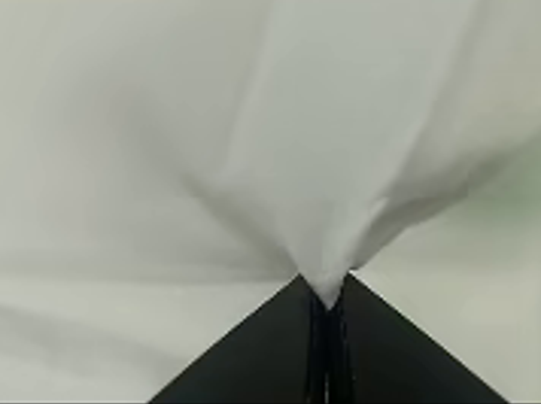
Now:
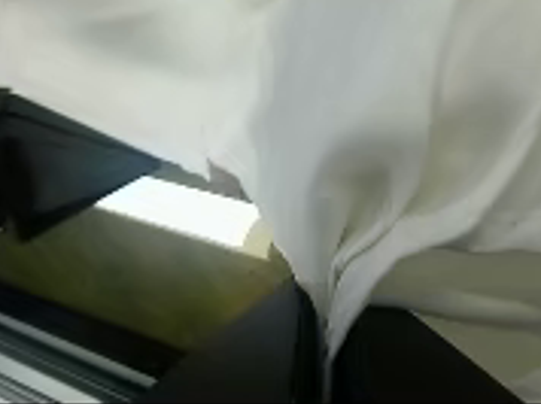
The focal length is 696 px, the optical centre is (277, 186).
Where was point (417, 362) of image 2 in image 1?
on the gripper
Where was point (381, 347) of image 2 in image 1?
on the gripper
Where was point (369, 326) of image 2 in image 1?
on the gripper
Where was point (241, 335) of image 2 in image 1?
on the gripper
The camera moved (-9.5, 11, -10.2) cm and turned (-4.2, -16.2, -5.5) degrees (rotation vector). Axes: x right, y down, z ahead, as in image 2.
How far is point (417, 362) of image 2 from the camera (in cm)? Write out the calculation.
Same point in image 1: it moves with the camera, so can't triangulate
Depth ≈ 11.3 cm
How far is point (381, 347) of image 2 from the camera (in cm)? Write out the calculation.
Same point in image 1: it moves with the camera, so can't triangulate
Depth ≈ 12.1 cm
